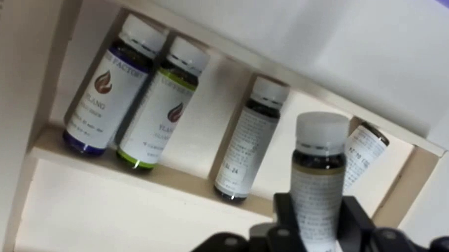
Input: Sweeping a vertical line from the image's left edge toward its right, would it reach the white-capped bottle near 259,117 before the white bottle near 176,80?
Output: no
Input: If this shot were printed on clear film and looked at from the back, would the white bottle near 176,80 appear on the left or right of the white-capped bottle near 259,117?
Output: right
